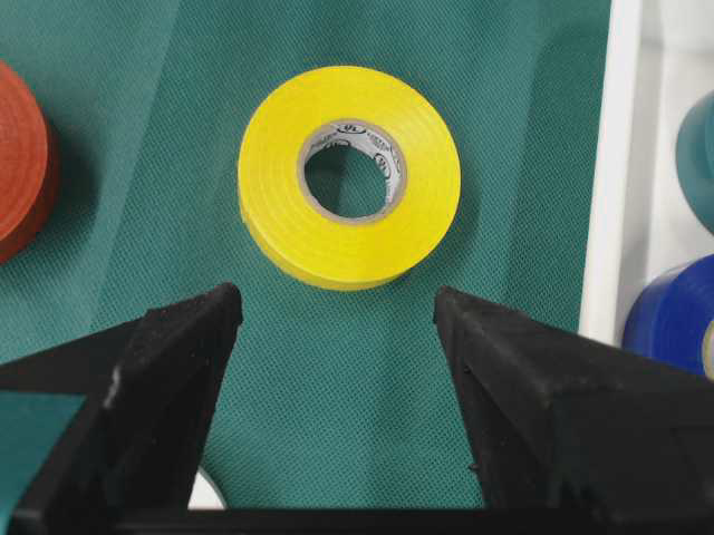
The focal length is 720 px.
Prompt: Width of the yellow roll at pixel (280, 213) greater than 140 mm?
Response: No

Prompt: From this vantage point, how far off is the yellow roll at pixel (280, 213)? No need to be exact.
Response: The camera is 0.23 m from the yellow roll at pixel (280, 213).

